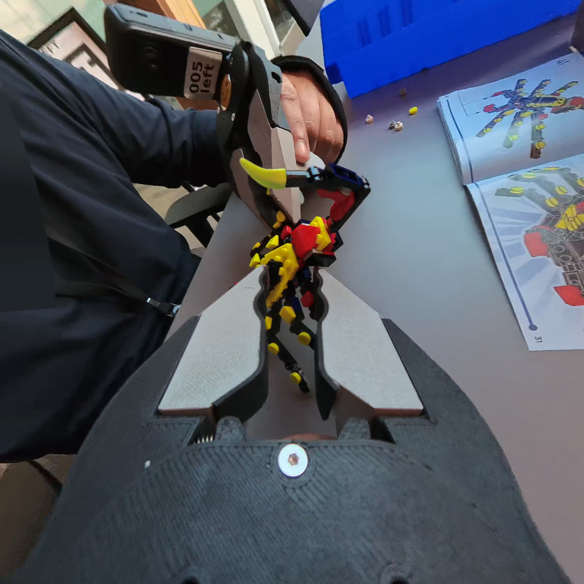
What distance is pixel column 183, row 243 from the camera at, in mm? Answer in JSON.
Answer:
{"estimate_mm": 418}
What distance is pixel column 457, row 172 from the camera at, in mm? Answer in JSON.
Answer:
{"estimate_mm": 203}
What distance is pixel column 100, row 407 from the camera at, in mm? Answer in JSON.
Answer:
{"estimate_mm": 294}
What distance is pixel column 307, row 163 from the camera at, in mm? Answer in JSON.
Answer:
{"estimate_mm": 188}
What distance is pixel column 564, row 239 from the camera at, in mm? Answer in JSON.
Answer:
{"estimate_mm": 138}
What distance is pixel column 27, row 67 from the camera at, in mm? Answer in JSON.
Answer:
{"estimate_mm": 259}
